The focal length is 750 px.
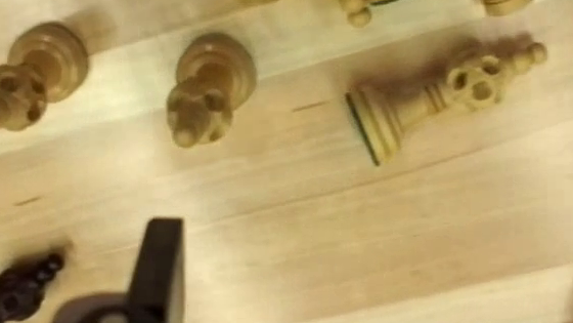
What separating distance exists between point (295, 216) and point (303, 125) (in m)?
0.04

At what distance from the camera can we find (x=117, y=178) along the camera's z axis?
0.29 m

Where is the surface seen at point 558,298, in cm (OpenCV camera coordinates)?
(10.9, 5.5, 30.7)

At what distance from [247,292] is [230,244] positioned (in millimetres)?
24

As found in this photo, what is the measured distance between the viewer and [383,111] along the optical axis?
0.828ft

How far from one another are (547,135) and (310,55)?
9.2cm

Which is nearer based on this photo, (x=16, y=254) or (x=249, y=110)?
(x=249, y=110)

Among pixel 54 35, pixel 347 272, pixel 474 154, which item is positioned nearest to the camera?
pixel 54 35

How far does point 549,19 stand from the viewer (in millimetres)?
265

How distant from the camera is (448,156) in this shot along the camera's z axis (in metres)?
0.28

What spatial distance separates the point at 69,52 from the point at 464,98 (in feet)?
0.45

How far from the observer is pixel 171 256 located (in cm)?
13.6

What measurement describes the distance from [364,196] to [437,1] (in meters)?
0.08

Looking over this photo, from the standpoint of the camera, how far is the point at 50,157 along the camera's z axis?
0.29 metres

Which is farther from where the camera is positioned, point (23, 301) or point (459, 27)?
point (23, 301)

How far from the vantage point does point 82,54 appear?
0.27m

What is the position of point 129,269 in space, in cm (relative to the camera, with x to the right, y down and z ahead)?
(-6.6, 4.5, 31.1)

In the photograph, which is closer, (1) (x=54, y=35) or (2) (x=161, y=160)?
(1) (x=54, y=35)

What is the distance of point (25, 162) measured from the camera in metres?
0.29

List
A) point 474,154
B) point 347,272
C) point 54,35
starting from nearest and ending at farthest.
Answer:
point 54,35
point 474,154
point 347,272

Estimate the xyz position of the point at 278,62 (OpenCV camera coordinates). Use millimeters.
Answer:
(-3, -36, 273)

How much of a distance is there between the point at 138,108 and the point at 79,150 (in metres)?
0.03

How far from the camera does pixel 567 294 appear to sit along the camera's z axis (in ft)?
1.00
